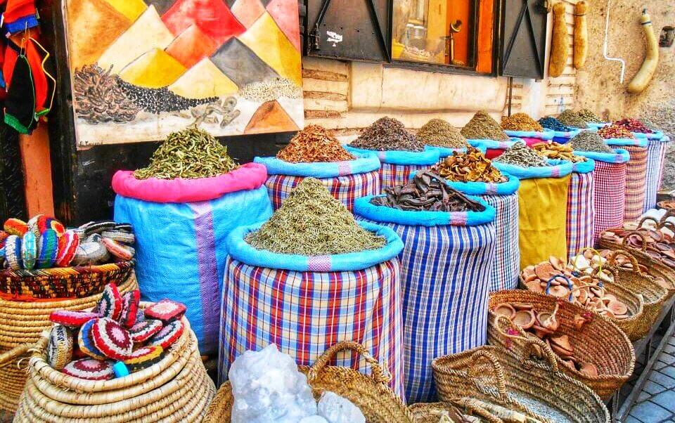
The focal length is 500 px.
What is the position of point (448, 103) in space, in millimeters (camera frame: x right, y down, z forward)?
(1049, -1022, 4730)

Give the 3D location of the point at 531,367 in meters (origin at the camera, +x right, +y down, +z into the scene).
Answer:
(0.83, 0.67, 2.15)

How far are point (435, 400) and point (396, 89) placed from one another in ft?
8.77

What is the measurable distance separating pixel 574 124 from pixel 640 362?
354cm

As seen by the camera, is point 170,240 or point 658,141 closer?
point 170,240

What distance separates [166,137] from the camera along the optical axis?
7.63ft

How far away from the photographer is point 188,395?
4.52 feet

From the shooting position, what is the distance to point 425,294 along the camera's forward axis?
2.04 meters

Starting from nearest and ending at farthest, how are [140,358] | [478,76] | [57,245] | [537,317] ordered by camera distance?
[140,358] < [57,245] < [537,317] < [478,76]

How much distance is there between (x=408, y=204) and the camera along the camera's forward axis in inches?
86.8

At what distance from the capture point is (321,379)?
5.25ft

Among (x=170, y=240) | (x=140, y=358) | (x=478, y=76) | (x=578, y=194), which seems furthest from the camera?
(x=478, y=76)

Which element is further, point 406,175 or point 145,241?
point 406,175

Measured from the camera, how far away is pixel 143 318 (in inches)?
58.5

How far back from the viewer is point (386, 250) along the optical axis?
5.37 feet

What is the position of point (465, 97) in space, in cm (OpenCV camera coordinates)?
(128, -114, 497)

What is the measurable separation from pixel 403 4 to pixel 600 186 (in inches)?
95.3

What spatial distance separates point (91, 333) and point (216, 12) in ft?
5.85

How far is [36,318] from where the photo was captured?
1.58 meters

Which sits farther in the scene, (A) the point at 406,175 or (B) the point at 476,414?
(A) the point at 406,175

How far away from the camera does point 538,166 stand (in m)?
3.05

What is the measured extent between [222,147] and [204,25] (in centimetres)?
68

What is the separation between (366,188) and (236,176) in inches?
30.0
